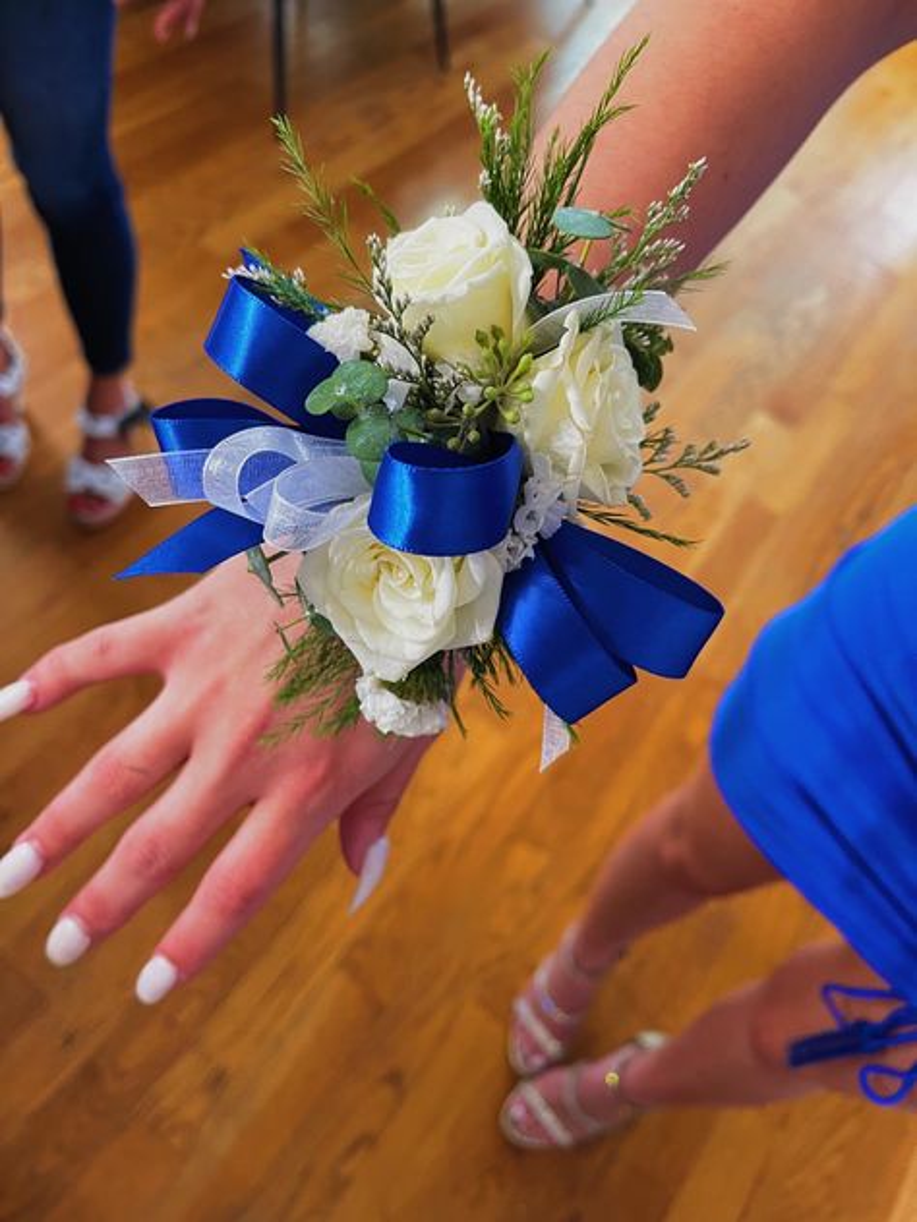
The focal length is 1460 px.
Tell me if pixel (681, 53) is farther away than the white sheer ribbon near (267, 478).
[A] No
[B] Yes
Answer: B
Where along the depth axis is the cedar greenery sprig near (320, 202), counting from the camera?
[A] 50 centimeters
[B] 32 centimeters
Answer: B
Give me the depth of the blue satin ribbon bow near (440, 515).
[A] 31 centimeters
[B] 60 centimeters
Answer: A
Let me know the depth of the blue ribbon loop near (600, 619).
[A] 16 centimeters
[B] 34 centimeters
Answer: B
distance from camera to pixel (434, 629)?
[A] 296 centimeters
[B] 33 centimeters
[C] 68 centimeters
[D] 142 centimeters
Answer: B
